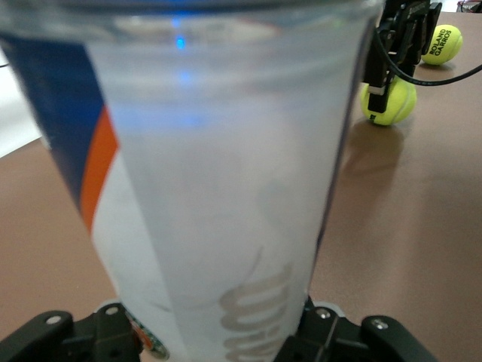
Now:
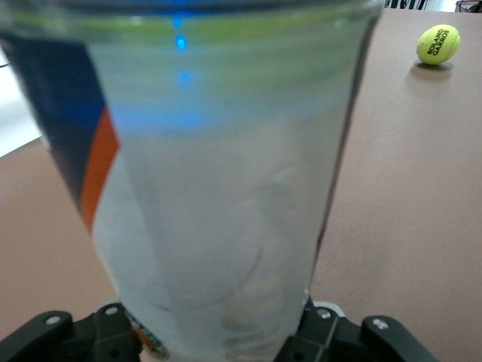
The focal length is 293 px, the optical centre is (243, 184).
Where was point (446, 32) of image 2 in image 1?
[449, 32]
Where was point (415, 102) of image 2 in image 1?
[417, 103]
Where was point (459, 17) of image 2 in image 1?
[460, 17]
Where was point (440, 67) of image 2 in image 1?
[442, 67]
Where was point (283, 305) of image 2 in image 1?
moved
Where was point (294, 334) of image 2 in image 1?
on the gripper
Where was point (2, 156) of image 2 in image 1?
[3, 156]
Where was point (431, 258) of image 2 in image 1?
[433, 258]
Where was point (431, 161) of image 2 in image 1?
[434, 161]
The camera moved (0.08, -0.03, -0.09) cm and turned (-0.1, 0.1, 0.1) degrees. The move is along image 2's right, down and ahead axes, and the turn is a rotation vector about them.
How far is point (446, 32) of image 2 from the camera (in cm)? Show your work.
Same point in image 1: (449, 32)
Lens distortion: small
Without the rotation = (449, 32) rotated by (0.1, -0.1, -0.1) degrees = (448, 31)
Shift in x = 448 - 446 = 2 px, too small to triangulate
Depth ~ 51.8 cm
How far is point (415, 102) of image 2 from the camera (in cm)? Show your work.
Same point in image 1: (417, 103)
Lens distortion: small
Without the rotation = (417, 103) rotated by (0.1, -0.1, -0.1) degrees = (416, 102)
Shift in x = 416 - 415 = 1 px, too small to triangulate
Depth ~ 45.0 cm
